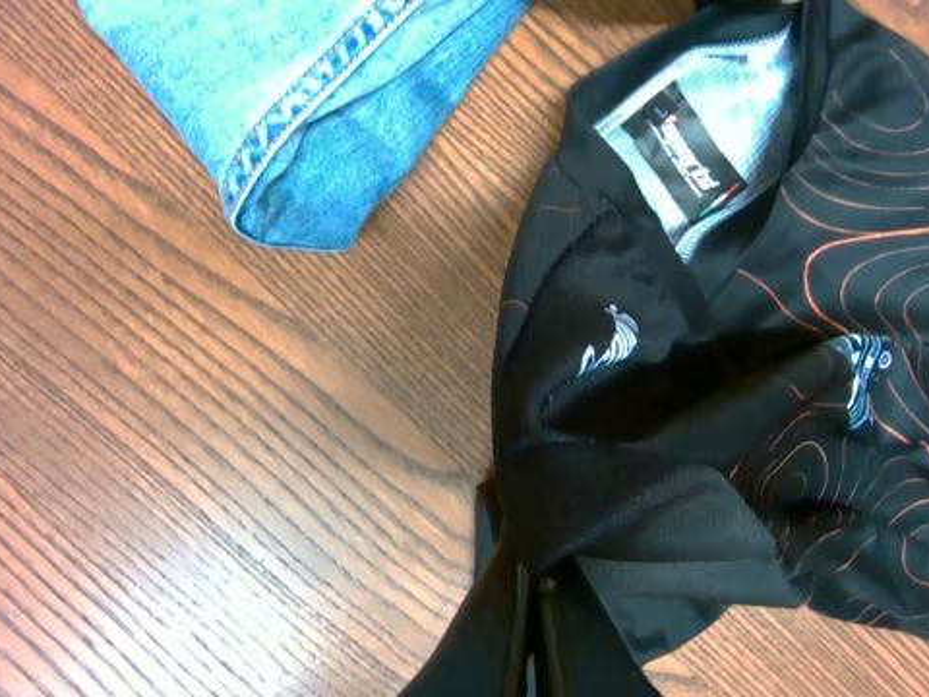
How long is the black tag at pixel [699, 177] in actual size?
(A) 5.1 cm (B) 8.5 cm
A
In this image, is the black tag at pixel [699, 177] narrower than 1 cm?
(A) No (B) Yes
A
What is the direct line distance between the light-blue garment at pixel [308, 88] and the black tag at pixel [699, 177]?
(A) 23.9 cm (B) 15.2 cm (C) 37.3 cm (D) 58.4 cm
B
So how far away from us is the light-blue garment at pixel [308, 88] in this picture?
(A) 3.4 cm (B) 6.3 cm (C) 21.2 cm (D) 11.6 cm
C
